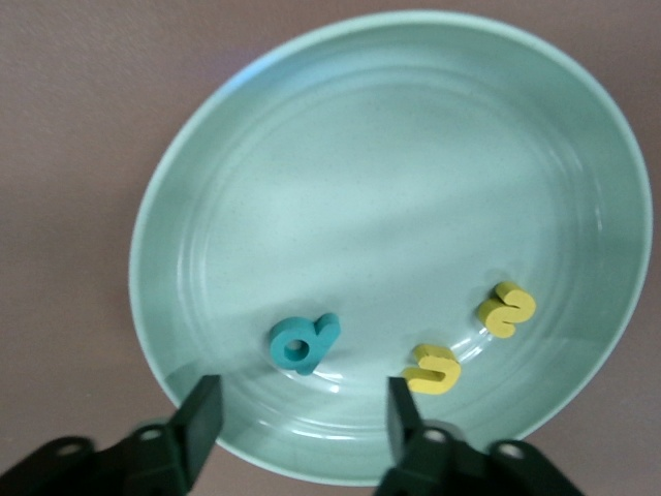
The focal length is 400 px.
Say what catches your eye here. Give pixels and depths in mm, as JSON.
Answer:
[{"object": "round pale mint-green plate", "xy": [434, 156], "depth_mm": 154}]

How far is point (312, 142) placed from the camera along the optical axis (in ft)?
0.483

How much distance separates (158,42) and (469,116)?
0.112 meters

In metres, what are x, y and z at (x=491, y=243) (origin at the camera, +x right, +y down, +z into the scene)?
(0.068, -0.003, 0.171)

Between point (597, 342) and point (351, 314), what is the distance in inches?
4.27

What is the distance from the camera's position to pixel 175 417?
0.123m

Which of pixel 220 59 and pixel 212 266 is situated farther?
pixel 212 266

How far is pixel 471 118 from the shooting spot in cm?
14.8

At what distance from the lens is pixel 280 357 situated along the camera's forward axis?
0.177m

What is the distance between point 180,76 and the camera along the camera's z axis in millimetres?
139

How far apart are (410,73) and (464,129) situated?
30mm

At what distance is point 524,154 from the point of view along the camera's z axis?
15.4 centimetres

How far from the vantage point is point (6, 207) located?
15.1 cm

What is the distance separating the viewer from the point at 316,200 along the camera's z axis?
0.157 metres

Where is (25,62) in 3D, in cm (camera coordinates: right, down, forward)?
(-10.3, -6.3, 13.3)

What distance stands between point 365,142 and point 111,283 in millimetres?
120

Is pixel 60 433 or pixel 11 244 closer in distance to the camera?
pixel 11 244

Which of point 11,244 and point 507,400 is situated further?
point 507,400
